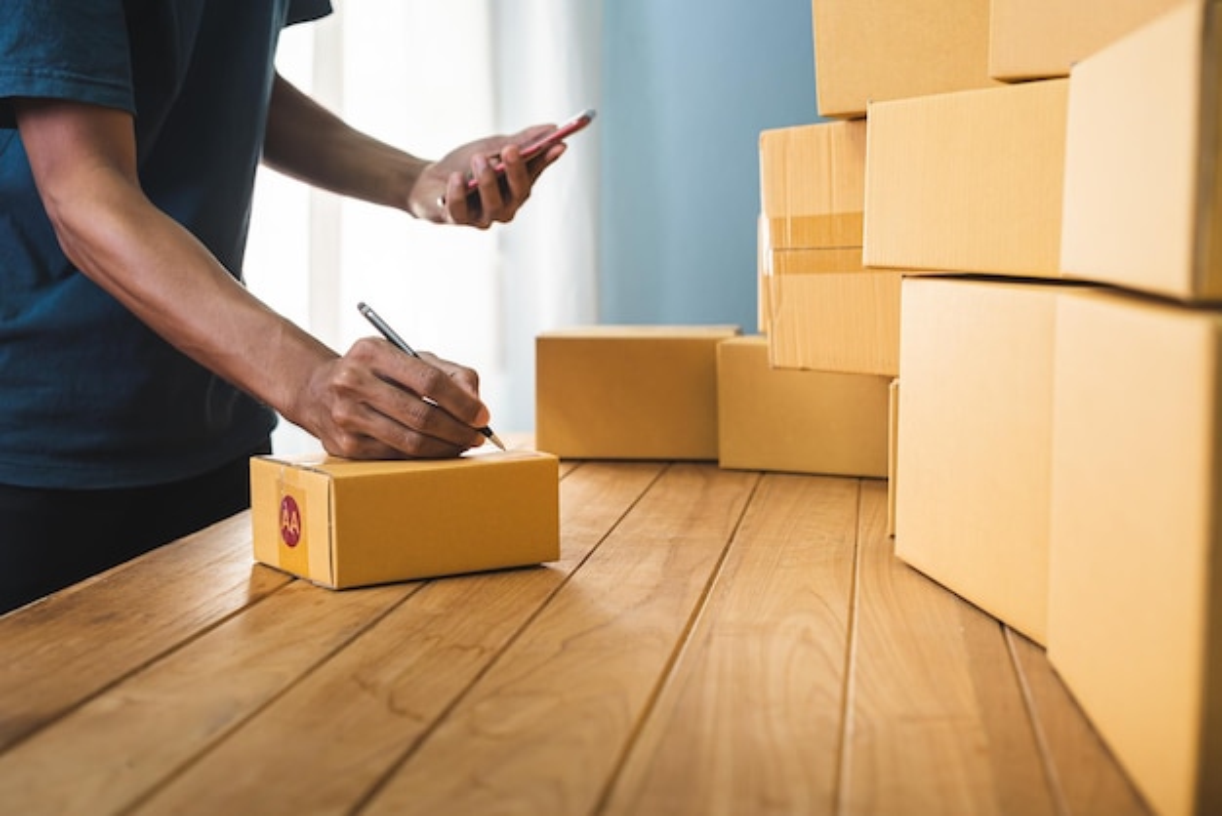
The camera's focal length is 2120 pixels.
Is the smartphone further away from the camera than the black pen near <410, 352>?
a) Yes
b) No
a) Yes
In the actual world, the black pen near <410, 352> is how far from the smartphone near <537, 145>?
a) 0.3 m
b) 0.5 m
a) 0.3 m
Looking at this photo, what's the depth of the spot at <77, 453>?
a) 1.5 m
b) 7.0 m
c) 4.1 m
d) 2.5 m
a) 1.5 m
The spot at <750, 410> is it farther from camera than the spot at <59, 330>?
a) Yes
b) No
a) Yes
